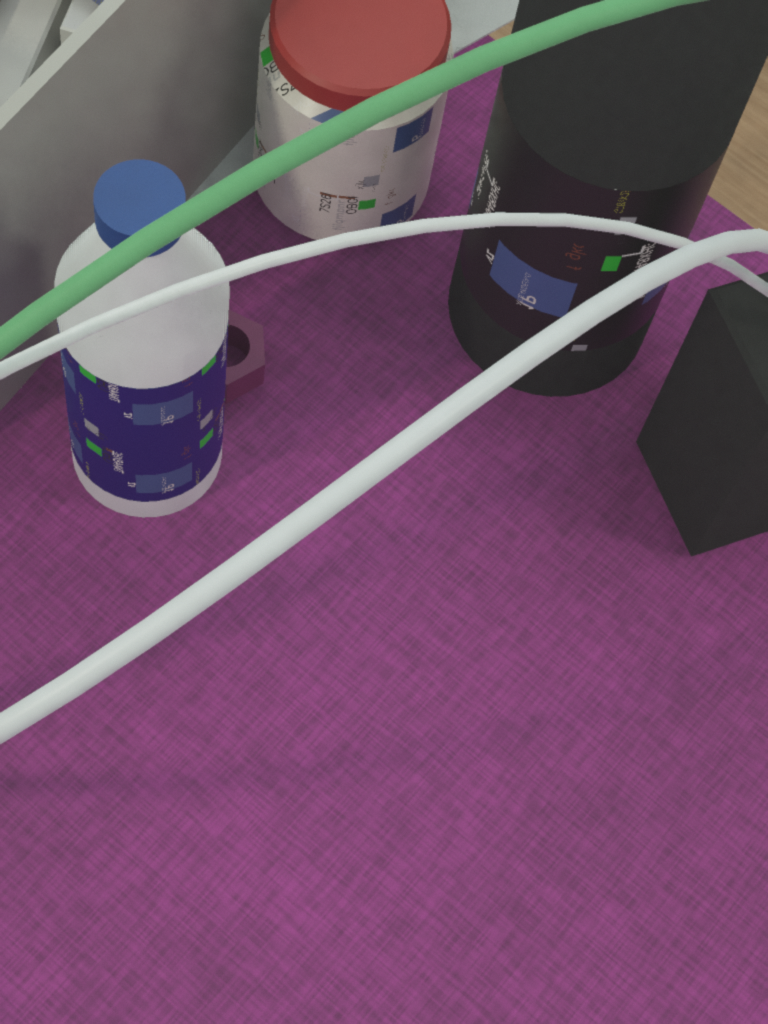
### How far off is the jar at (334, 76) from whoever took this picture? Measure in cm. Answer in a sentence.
I'd estimate 75.2 centimetres.

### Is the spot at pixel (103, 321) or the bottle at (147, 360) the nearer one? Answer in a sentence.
The spot at pixel (103, 321) is closer to the camera.

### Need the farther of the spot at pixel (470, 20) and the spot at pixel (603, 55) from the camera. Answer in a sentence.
The spot at pixel (470, 20) is further away.

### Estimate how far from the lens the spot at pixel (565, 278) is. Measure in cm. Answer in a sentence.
The camera is 74.4 centimetres from the spot at pixel (565, 278).

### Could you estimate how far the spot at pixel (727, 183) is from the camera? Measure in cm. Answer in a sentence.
It's roughly 168.7 centimetres from the lens.

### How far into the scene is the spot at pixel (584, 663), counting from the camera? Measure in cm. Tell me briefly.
77.8 centimetres from the camera.

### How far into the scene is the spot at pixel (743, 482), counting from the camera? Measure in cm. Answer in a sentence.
I'd say 74.0 centimetres.

